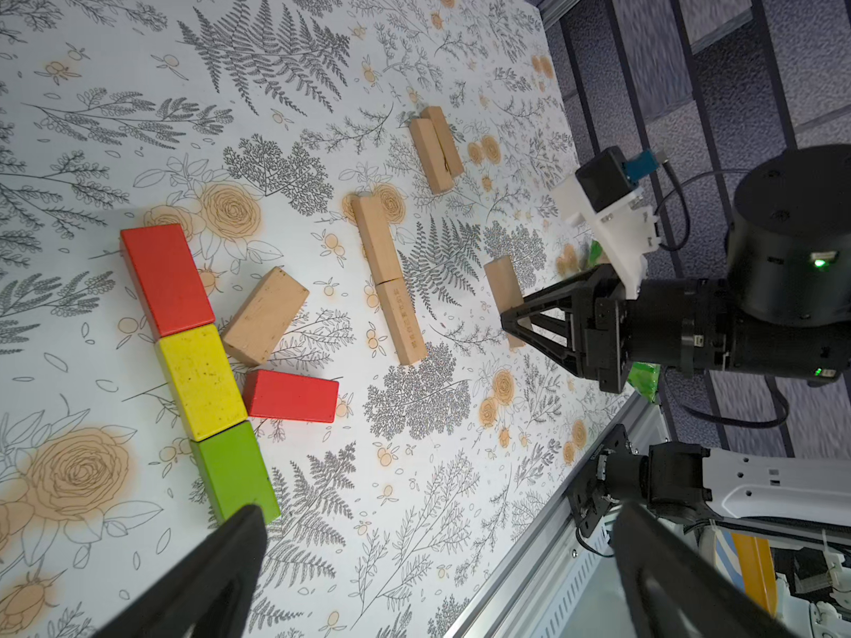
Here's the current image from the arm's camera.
Is the plain block positioned less than 110 millimetres from the arm's fingertips?
no

